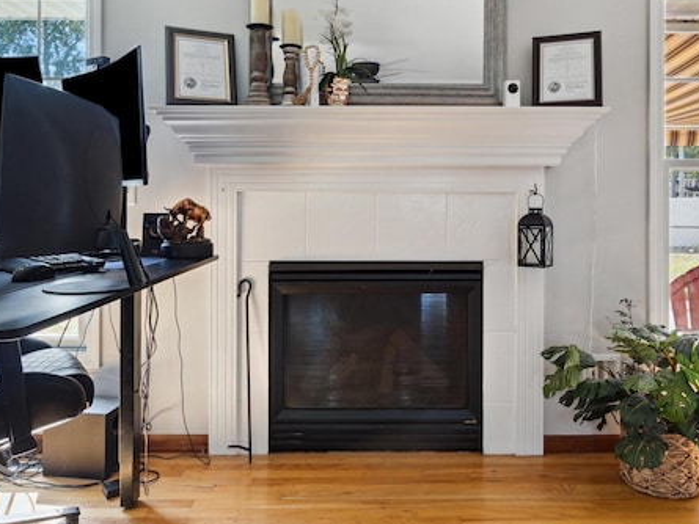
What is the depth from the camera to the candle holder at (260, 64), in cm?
223.8
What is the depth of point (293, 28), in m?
2.170
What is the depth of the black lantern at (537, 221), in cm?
222.1
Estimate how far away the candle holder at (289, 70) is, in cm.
223.4
